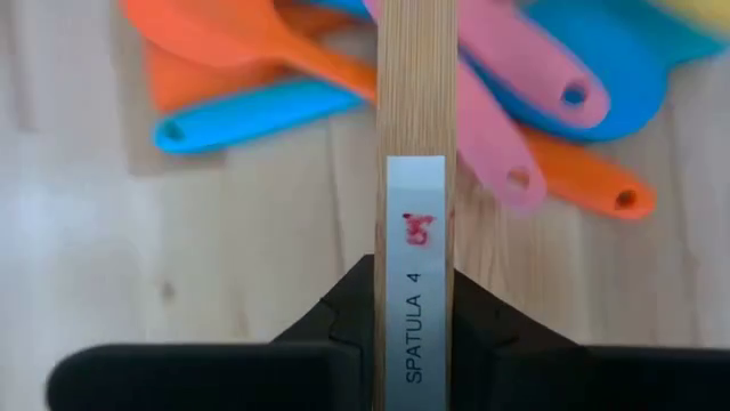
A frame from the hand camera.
(1) I want the one farther from the camera, the point at (468, 180) or the handle @ (415, 148).
Solution: point at (468, 180)
(2) The point at (420, 307) is how far from the camera, in centimetres? Leave out the unit.
Solution: 7.1
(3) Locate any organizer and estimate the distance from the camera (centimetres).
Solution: can't see any organizer
